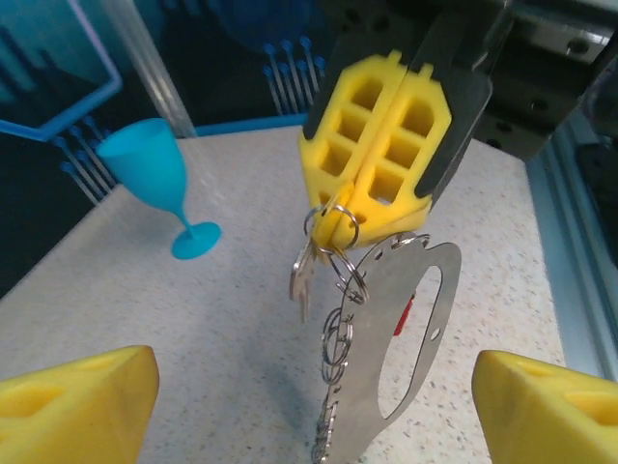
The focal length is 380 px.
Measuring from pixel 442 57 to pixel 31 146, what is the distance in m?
0.68

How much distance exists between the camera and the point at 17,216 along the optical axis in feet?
1.87

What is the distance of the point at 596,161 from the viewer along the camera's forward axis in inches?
16.91

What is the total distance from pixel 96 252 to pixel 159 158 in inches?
10.08

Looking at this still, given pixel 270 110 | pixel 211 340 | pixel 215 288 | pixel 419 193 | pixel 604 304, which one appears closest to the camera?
pixel 419 193

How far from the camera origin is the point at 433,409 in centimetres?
28.7

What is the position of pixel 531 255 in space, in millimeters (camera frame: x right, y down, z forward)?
(219, 24, 367)

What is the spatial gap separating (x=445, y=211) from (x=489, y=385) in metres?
0.38

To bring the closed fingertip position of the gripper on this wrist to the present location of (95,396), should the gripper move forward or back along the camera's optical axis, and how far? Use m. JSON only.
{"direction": "back", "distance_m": 0.023}

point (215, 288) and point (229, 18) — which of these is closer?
point (215, 288)

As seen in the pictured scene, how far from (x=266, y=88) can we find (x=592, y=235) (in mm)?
620

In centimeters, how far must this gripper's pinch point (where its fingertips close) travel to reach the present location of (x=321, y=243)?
4.5

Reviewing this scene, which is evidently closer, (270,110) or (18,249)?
(18,249)

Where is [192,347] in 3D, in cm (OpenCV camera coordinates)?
(-12.2, 12.1, 39.2)

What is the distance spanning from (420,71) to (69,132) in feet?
2.33

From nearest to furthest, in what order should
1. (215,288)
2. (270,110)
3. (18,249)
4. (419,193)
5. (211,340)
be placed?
(419,193) < (211,340) < (215,288) < (18,249) < (270,110)

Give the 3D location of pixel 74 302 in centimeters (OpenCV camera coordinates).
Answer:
(-31.5, 9.5, 50.1)

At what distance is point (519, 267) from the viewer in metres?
0.36

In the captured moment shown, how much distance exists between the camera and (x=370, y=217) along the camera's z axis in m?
0.12

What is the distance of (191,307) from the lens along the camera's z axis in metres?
0.44

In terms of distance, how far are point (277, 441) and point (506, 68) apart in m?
0.30

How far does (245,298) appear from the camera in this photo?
0.42 metres

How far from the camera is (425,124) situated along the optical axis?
0.12 metres

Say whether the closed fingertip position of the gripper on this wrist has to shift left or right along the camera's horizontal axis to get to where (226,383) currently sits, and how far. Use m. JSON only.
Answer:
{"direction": "left", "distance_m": 0.079}

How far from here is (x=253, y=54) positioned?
0.73 metres

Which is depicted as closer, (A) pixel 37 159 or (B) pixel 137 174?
(B) pixel 137 174

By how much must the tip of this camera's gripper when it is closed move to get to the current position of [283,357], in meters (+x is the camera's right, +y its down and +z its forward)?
(-0.026, 0.085, 0.263)
